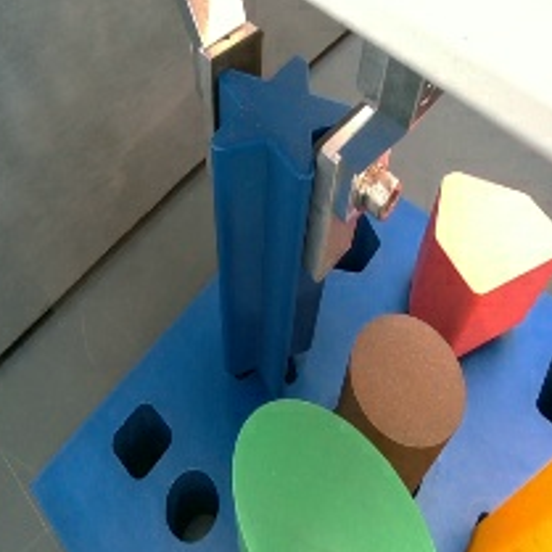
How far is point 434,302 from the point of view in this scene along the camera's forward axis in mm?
191

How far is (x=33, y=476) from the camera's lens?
220mm

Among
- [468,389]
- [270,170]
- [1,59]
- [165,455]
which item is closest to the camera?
[270,170]

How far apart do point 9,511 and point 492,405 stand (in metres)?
0.251

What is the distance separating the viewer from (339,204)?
0.404 ft

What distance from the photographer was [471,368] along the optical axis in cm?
20.9

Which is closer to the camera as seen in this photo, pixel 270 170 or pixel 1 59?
pixel 270 170

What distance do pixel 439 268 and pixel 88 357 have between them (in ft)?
0.689

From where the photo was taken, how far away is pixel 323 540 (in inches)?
2.84

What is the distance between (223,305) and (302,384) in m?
0.054

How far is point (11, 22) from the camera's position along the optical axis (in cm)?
25.8

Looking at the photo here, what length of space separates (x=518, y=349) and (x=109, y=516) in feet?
0.669

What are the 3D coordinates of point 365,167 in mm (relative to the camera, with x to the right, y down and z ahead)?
(25, -23, 121)

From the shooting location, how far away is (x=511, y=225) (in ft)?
0.610

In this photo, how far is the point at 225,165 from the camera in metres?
0.129

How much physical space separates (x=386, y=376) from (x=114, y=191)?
22.9 centimetres

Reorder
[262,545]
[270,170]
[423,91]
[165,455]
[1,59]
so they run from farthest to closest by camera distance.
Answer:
[1,59] → [165,455] → [270,170] → [423,91] → [262,545]

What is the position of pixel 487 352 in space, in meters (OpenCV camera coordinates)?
(0.106, 0.029, 0.214)

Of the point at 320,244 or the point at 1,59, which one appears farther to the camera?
the point at 1,59

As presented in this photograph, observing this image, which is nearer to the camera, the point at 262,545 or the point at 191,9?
the point at 262,545

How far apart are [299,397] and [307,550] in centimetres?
12.6

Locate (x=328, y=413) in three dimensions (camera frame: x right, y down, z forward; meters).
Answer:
(0.011, 0.021, 0.084)

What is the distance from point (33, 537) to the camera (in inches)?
8.07
